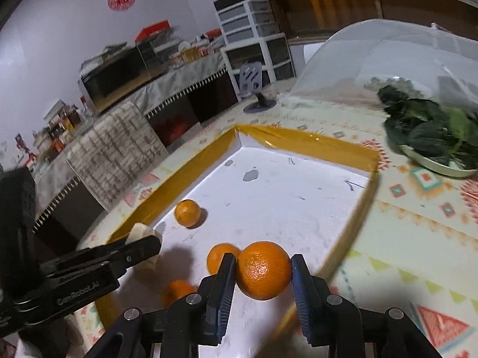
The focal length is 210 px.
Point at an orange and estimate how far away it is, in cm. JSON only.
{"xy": [263, 275], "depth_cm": 10.5}
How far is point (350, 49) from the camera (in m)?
0.331
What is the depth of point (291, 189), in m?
0.251
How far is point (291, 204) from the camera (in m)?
0.236
